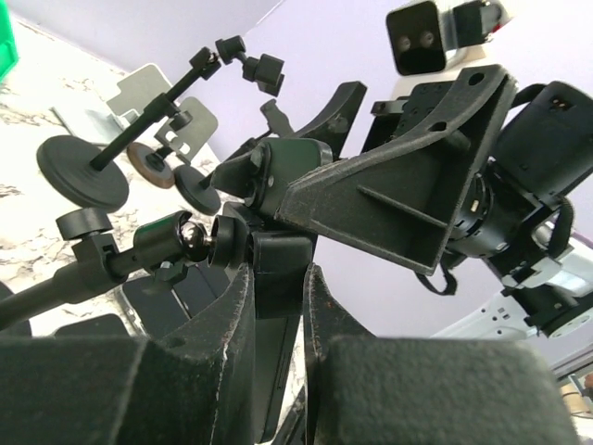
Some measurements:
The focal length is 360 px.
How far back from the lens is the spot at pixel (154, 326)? 38.5 centimeters
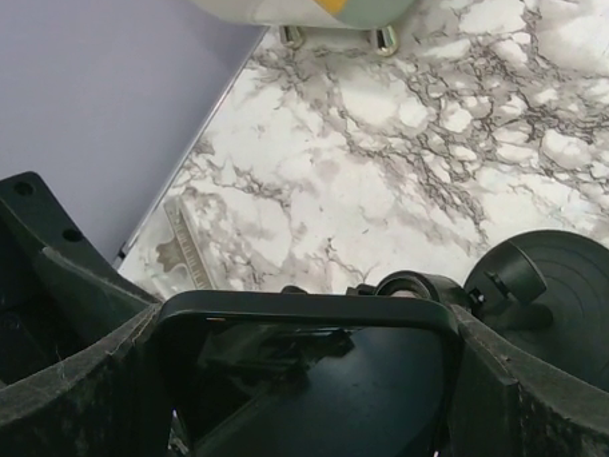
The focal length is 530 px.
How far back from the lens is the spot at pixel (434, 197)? 41.1 centimeters
